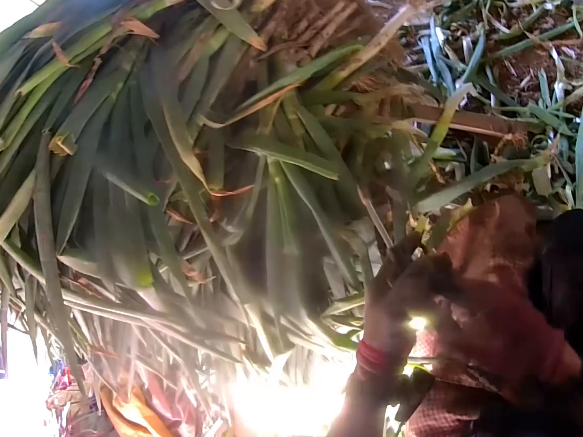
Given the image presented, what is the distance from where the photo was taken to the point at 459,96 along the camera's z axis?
61.7 cm

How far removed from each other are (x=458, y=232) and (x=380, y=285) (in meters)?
0.31

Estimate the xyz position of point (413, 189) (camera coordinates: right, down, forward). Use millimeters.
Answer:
(253, -60, 637)

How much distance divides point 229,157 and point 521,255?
50.1 cm

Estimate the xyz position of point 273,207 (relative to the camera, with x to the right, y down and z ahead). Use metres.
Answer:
(-0.029, -0.018, 0.500)

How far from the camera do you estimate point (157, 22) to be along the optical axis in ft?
1.56

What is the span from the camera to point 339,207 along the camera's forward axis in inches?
20.68

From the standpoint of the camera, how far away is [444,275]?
0.33 metres

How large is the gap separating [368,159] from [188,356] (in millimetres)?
557

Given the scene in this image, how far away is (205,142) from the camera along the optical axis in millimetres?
522

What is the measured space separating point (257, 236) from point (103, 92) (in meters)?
0.35

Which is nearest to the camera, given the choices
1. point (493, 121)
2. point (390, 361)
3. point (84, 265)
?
point (390, 361)

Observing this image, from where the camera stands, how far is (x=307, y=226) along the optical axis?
494mm

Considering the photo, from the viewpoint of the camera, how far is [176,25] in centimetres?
48.3

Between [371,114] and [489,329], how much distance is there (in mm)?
512

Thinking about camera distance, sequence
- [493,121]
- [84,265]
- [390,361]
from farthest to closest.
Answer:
[493,121], [84,265], [390,361]

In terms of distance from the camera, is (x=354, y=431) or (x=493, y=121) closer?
(x=354, y=431)

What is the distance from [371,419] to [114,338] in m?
0.47

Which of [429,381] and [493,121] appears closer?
[429,381]

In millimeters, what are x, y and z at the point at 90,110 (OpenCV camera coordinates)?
(-276, -139, 354)

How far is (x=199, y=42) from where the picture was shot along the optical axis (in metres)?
0.46

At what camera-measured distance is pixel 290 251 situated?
1.629 ft
